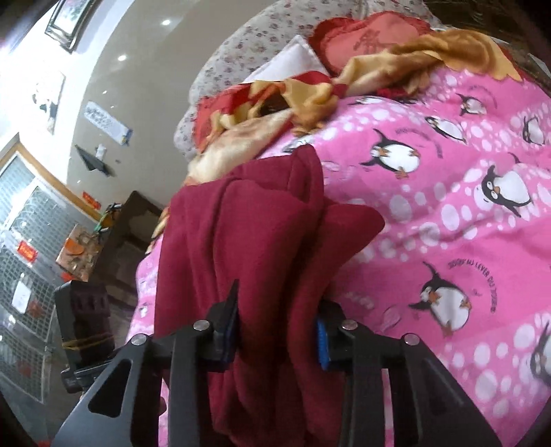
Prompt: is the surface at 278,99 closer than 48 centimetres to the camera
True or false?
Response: True.

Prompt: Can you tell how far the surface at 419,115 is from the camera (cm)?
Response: 17.1 centimetres.

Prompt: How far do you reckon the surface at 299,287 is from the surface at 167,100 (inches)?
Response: 56.3 inches.

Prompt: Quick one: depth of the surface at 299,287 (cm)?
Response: 9.6 centimetres.

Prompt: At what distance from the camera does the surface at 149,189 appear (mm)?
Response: 1630 millimetres.

